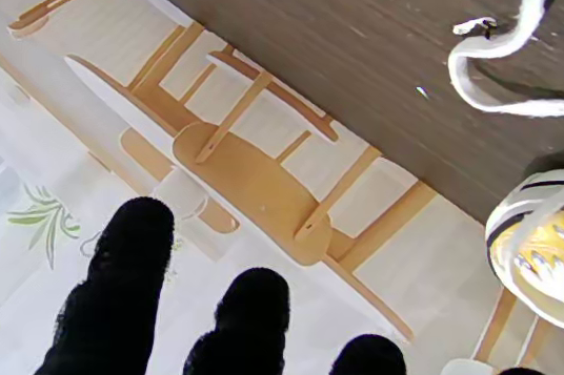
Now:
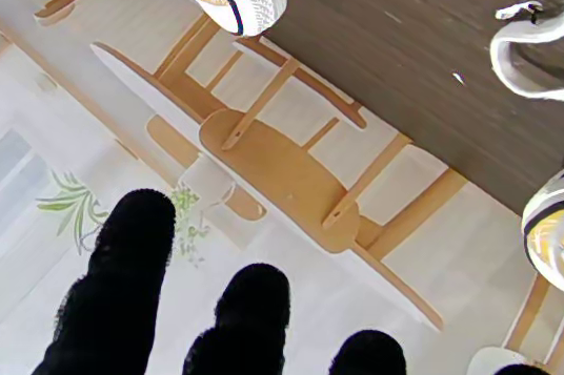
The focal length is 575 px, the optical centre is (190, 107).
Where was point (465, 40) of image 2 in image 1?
[426, 54]
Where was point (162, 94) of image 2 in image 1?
[136, 106]
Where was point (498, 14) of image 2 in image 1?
[455, 29]
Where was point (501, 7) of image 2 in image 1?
[458, 23]
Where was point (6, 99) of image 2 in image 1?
out of view
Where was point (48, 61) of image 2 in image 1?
[22, 73]
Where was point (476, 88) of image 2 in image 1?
[439, 102]
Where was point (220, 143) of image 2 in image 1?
[193, 156]
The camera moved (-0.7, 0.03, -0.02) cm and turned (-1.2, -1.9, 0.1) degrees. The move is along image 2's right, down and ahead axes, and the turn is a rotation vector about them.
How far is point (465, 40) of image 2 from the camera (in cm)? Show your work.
In image 1: (426, 54)
Lens distortion: small
Without the rotation = (426, 54) rotated by (1.2, 1.9, -0.1) degrees = (449, 41)
Disparity in x = 449 - 465 = -16 px
Pixels from centre = 449 - 190 = 259 px
Depth = (focal length * move right - pixels from centre * move ahead) / disparity = (575 * (-0.7) - 259 * (-0.02)) / (-16) = (-402.5 - (-5.18)) / (-16) = -397.32 / (-16) = 24.8 cm
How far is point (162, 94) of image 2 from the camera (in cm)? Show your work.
In image 1: (136, 106)
Lens distortion: small
Without the rotation = (136, 106) rotated by (1.2, 1.9, -0.1) degrees = (155, 94)
Disparity in x = 155 - 162 = -7 px, too small to triangulate
Depth ~ 53.1 cm
